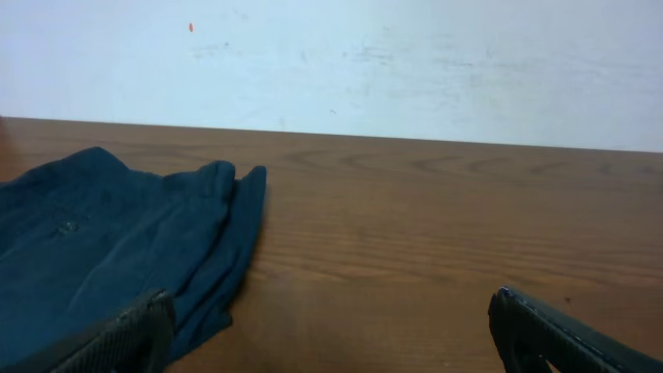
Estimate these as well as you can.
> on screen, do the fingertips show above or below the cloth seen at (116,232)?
below
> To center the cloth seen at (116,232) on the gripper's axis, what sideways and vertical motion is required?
left: 20.5 centimetres and down: 10.5 centimetres
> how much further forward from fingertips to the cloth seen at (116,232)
19.3 centimetres
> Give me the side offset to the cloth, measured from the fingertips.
left: 20.5 centimetres
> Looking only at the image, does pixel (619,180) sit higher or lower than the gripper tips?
higher
